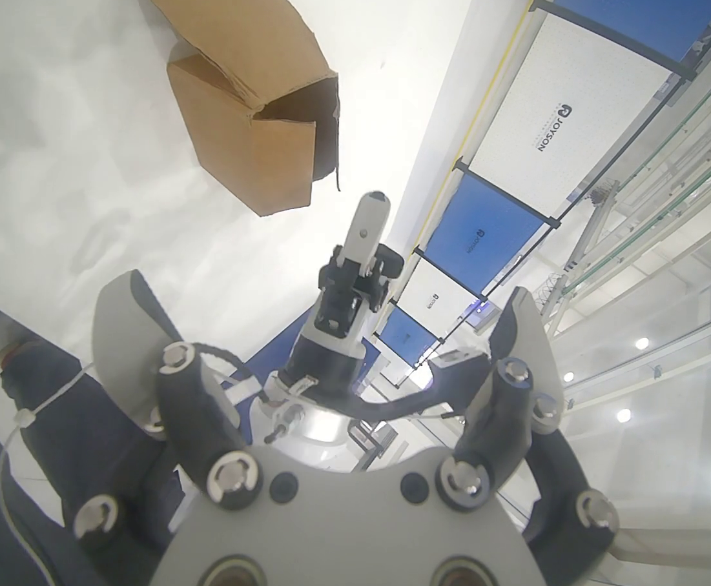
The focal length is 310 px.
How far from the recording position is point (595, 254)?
5.028 meters

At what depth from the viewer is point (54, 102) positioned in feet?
0.491

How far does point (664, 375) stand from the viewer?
4086 mm

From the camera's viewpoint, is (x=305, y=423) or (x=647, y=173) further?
(x=647, y=173)

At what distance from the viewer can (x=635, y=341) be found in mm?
4608

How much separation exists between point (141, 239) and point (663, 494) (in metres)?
6.798

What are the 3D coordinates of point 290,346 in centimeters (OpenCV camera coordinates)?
(-14.1, 11.5, 67.7)

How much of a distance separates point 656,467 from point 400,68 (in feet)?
21.240

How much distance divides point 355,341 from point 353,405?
0.156 ft

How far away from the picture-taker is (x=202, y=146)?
22.3 cm

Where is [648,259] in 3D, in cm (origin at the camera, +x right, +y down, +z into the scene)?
(465.3, -51.3, 467.0)

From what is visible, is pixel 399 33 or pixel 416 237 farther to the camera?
pixel 416 237

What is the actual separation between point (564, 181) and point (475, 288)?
5.578 ft

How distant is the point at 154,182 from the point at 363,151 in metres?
0.292

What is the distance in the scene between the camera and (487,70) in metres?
2.344

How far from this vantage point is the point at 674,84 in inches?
71.41

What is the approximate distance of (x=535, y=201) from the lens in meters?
2.929

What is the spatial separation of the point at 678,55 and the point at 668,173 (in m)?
3.128

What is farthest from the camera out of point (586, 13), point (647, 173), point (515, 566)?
point (647, 173)

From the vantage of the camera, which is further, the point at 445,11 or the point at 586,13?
the point at 586,13

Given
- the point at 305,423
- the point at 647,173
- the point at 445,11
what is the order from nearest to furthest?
1. the point at 305,423
2. the point at 445,11
3. the point at 647,173

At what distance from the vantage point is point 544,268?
18.460 ft

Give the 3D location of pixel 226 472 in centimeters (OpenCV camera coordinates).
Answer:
(-2.5, 3.5, 6.0)
